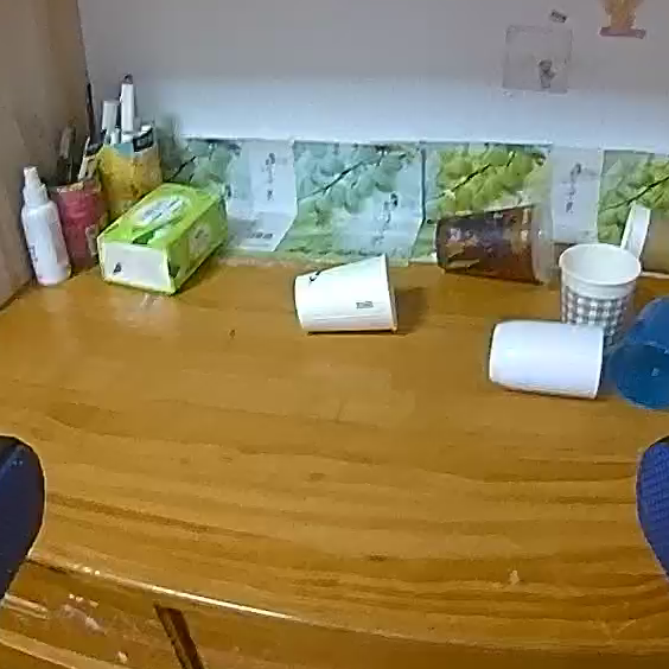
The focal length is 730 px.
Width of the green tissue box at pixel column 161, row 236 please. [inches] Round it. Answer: 6 in.
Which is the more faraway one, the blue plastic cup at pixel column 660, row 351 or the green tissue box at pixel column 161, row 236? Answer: The green tissue box.
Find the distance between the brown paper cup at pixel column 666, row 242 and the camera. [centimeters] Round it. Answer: 68 cm.
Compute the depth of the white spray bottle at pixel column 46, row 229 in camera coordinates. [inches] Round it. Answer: 29 in.
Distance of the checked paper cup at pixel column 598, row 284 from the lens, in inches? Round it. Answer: 22 in.
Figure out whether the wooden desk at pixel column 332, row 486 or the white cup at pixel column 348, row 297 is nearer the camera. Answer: The wooden desk.
